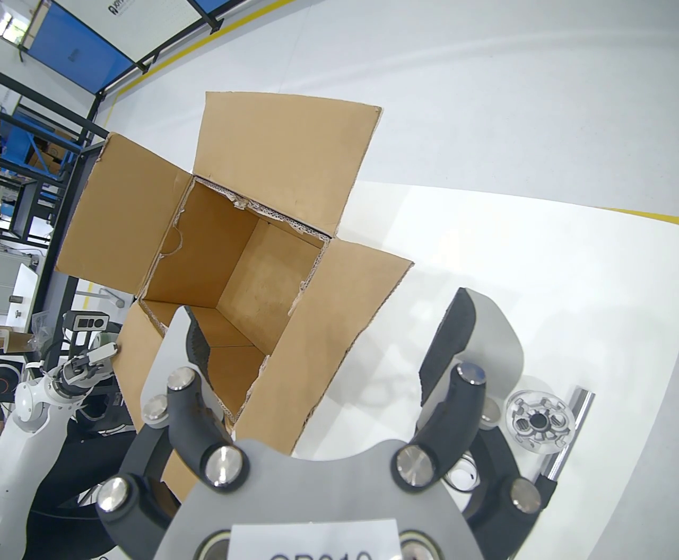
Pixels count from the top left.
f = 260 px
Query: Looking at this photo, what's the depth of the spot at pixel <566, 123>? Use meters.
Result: 0.767 m
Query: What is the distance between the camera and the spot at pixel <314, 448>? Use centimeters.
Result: 39.4 cm
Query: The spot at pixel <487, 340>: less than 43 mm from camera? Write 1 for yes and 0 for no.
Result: 0
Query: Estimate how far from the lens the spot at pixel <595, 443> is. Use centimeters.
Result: 24.2 cm
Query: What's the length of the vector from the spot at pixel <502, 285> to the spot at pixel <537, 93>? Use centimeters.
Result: 97.4 cm
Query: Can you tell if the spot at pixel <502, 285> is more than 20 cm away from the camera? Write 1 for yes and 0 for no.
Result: 1
